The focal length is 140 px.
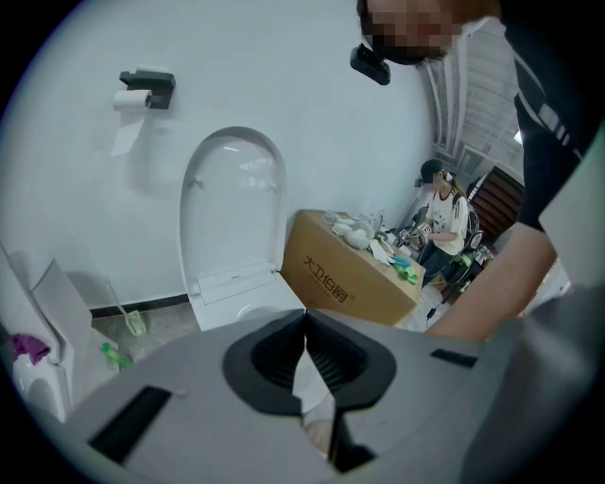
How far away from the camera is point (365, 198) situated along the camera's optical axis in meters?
1.38

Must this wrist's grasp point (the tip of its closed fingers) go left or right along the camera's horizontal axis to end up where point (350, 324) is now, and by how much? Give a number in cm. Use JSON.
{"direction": "right", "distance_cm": 2.3}

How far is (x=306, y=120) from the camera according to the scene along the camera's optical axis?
1.909ft

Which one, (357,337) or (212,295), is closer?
(357,337)

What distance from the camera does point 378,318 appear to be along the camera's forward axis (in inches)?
21.58

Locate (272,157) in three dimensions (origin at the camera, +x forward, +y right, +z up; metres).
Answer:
(0.440, -0.099, 0.280)

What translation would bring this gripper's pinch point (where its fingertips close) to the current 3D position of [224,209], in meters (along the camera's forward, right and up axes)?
(0.299, -0.249, 0.149)

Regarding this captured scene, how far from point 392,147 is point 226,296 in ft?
5.94

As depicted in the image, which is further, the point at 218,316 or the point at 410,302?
the point at 410,302

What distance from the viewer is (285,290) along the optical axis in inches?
22.65

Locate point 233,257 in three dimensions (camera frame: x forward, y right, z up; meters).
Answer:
(0.498, -0.251, -0.065)

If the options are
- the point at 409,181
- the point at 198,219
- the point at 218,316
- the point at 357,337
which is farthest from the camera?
the point at 409,181

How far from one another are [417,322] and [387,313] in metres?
1.48

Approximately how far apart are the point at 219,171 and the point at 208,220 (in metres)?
0.15

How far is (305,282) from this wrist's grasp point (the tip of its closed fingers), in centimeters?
81.1

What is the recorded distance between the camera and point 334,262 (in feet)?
2.38

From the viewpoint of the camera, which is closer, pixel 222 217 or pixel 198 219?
pixel 198 219

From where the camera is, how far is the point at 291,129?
570 mm

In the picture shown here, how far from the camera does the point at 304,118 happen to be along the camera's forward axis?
0.57 meters

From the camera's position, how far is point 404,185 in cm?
197.8

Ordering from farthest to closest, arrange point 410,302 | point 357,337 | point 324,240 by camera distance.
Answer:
point 324,240
point 410,302
point 357,337

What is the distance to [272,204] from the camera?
1.744 ft

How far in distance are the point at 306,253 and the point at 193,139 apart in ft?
2.59

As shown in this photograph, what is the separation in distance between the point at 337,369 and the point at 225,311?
478 millimetres

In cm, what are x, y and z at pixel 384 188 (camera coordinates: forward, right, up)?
(154.4, 99.3, 62.4)

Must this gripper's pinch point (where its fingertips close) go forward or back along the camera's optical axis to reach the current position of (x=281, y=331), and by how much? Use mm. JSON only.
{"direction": "back", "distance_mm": 32}

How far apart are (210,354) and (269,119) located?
72.1 cm
